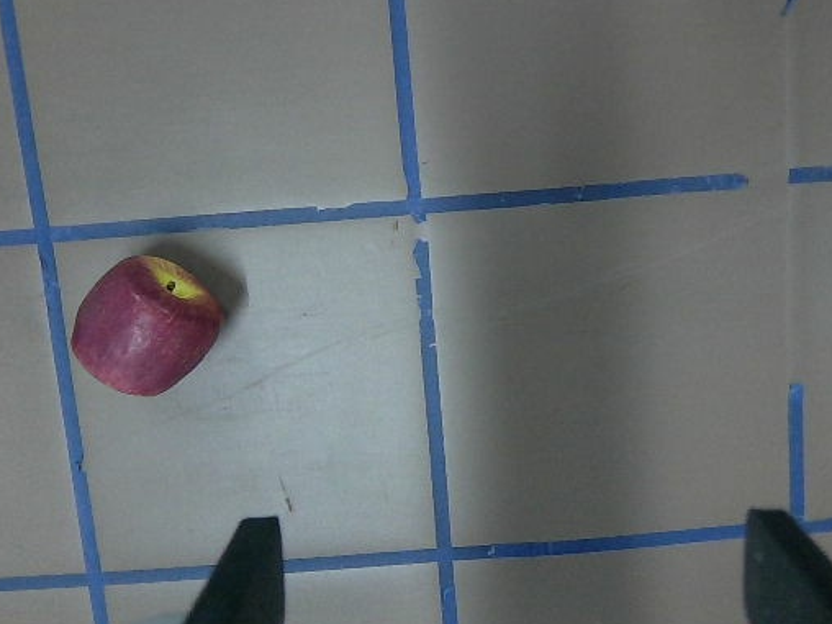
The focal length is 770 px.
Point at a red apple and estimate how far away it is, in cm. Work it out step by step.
Location: (148, 320)
Opposite edges: (94, 376), (193, 277)
Apparent span = sqrt((193 - 94)**2 + (376 - 277)**2) = 140 px
Physical span ~ 7.9 cm
Depth = focal length * physical span / apparent span = 770 * 7.9 / 140 = 43.5 cm
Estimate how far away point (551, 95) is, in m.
0.474
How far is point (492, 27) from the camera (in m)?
0.465
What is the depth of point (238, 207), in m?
0.490
